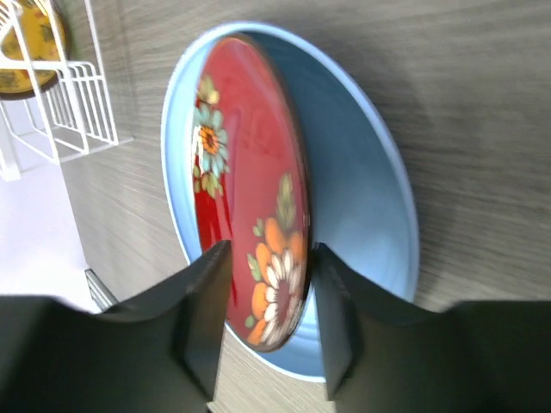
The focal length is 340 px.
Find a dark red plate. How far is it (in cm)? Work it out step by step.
Location: (250, 175)
Endpoints: (236, 36), (265, 350)
Apparent size = √((265 − 236)² + (350 − 36)²) = 315 px
Physical size ≈ 14.8 cm
Depth = focal length × physical size ÷ apparent size = 340 × 14.8 ÷ 315 = 16.0 cm
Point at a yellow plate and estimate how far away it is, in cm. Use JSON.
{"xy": [15, 86], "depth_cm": 40.3}
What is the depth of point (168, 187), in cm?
25.8
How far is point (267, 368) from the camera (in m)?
0.279
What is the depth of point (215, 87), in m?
0.179
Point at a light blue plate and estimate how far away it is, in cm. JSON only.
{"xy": [364, 217], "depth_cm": 15.9}
